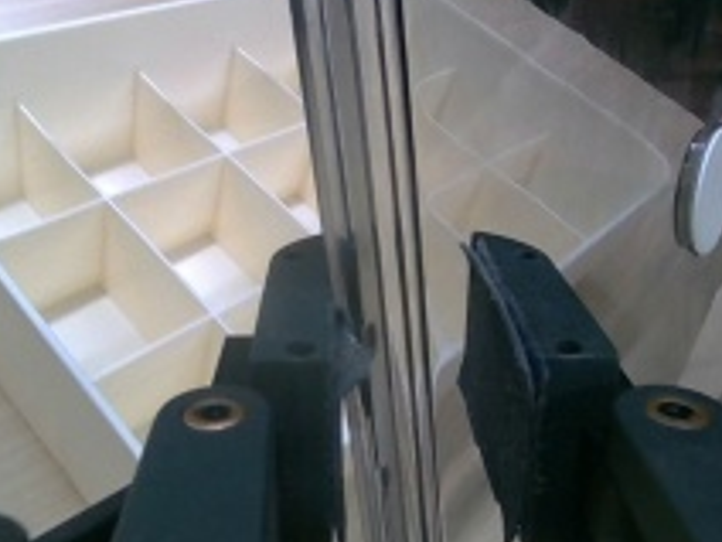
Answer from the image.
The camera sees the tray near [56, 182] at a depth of 11.4 inches.
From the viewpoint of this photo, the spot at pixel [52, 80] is 11.5 inches away.
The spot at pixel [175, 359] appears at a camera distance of 9.5 inches.
